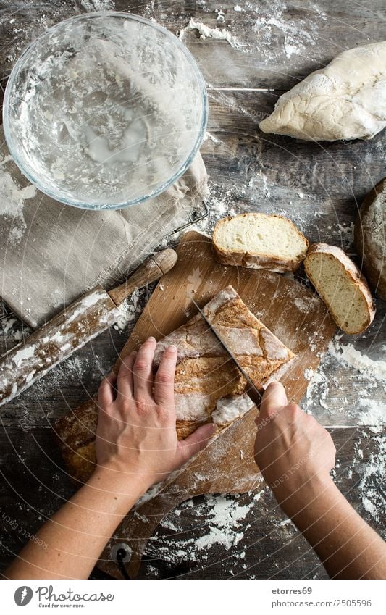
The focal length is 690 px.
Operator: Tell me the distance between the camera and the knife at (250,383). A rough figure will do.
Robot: Estimated at 0.80 m.
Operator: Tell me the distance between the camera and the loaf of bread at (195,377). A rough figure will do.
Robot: Estimated at 0.83 m.
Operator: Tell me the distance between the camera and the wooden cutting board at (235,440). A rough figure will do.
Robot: Estimated at 0.85 m.
